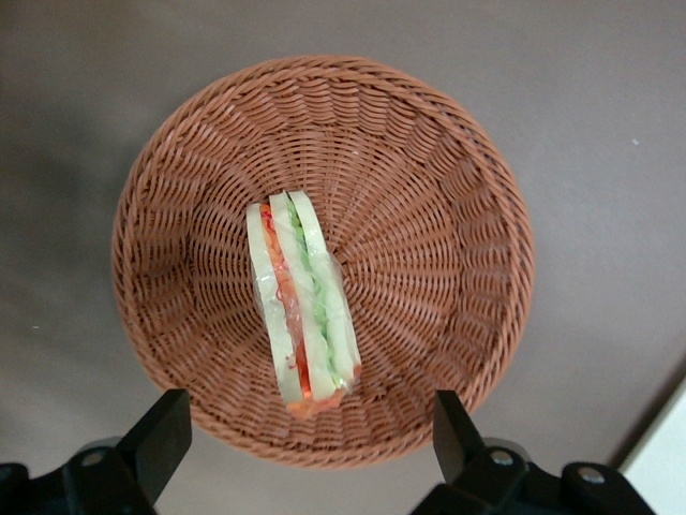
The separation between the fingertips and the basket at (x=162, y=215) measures 20.5 cm.
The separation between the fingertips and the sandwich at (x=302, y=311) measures 8.9 cm.
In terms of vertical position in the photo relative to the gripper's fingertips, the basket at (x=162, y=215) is further up.
